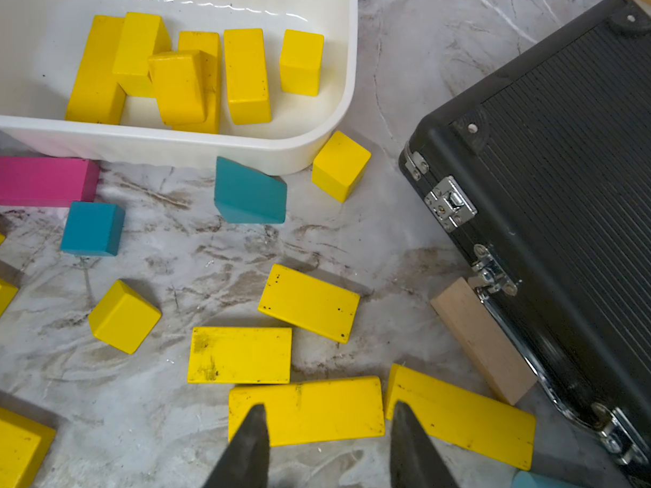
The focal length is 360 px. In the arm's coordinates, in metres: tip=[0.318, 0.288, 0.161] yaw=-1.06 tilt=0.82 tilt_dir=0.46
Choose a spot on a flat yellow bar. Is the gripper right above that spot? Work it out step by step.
Flat yellow bar: at (307, 408)
Spot straight below the gripper: (319, 389)
Gap right in the picture ≈ -0.007 m
Gap up in the picture ≈ -0.010 m
Picture right, in the arm's axes = (cos(yaw), sin(yaw)) = (cos(-1.06), sin(-1.06)) = (0.489, -0.872)
Picture up, in the arm's axes = (-sin(yaw), cos(yaw)) = (0.872, 0.489)
Move = gap right × picture right + gap up × picture up = -0.007 × (0.489, -0.872) + (-0.010) × (0.872, 0.489) = (-0.012, 0.001) m
Goal = tip + move = (0.318, 0.288) + (-0.012, 0.001) = (0.306, 0.289) m
Distance to move = √((-0.012)² + 0.001²) = 0.012 m
Lined up (within 0.02 m)? 0.012 < 0.02, so yes
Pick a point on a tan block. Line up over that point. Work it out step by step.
Tan block: at (480, 338)
Spot straight below the gripper: (319, 389)
Gap right in the picture ≈ 0.104 m
Gap up in the picture ≈ 0.029 m
Picture right, in the arm's axes = (cos(yaw), sin(yaw)) = (cos(-1.06), sin(-1.06)) = (0.489, -0.872)
Picture up, in the arm's axes = (-sin(yaw), cos(yaw)) = (0.872, 0.489)
Move = gap right × picture right + gap up × picture up = 0.104 × (0.489, -0.872) + 0.029 × (0.872, 0.489) = (0.076, -0.077) m
Goal = tip + move = (0.318, 0.288) + (0.076, -0.077) = (0.394, 0.211) m
Distance to move = √(0.076² + (-0.077)²) = 0.108 m
Lined up before the move (within 0.02 m)? 0.108 ≥ 0.02, so no
